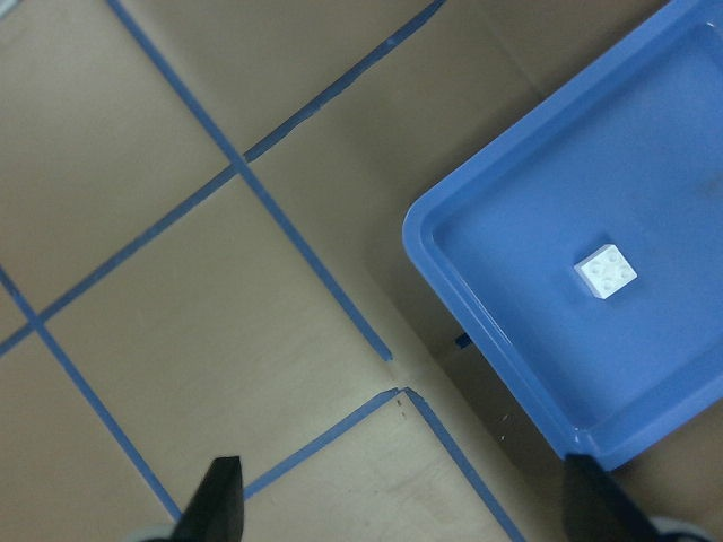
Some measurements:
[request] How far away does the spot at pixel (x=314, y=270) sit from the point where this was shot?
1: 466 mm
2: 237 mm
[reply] 1
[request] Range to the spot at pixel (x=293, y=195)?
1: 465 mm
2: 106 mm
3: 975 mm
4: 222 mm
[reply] 1
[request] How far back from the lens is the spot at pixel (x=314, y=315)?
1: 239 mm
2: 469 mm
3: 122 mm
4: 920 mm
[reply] 2
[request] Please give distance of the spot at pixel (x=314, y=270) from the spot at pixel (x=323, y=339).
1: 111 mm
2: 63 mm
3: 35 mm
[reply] 2
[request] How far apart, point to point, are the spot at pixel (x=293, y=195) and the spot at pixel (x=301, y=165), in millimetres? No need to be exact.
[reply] 28 mm.
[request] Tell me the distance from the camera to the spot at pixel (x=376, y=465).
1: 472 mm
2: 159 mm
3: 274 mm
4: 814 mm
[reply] 1
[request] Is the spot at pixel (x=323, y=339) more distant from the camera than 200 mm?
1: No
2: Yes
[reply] 2
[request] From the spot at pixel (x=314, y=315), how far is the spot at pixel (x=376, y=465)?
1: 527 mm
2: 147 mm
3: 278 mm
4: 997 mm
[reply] 2
